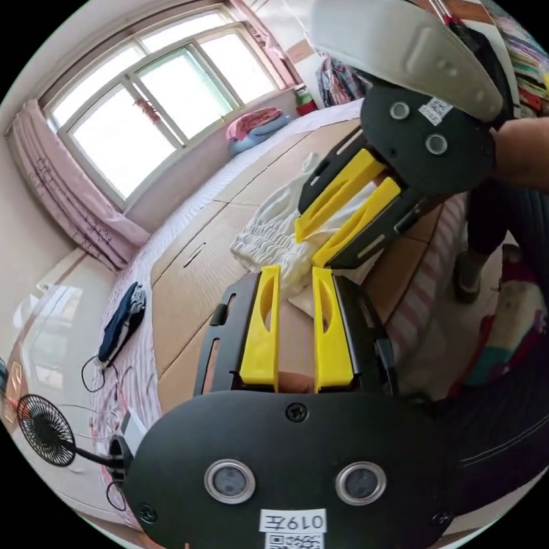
[request] What's the range from the camera to the spot at pixel 239,147?
[reply] 7.2 feet
[request] I'd like to know which is nearer the camera: the spot at pixel 234,231 or the spot at pixel 173,142.
[reply] The spot at pixel 234,231
[request] what is distance of the spot at pixel 219,195 to the camera
[reply] 3.9 feet
[request] The spot at pixel 240,145 vs the spot at pixel 175,220: is the first one nearer the camera?
[reply] No
[request] Compute the depth of the spot at pixel 217,159 in camera coordinates.
[reply] 8.0 feet
